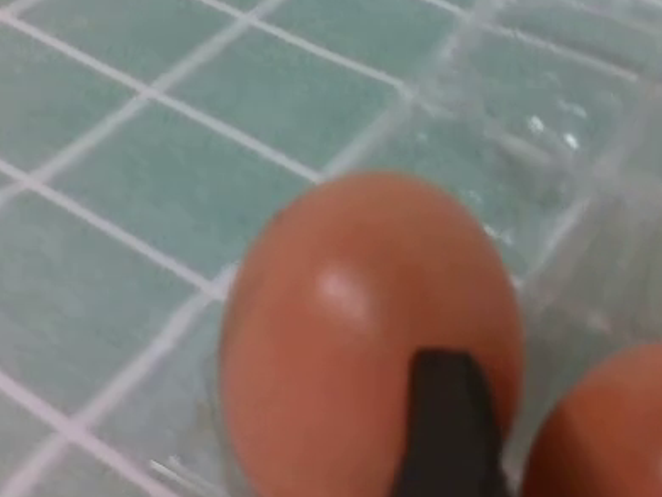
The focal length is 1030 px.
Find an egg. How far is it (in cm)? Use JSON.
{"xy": [374, 270], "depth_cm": 13.5}
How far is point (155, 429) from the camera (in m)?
0.18
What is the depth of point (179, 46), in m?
0.26
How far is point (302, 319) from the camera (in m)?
0.14
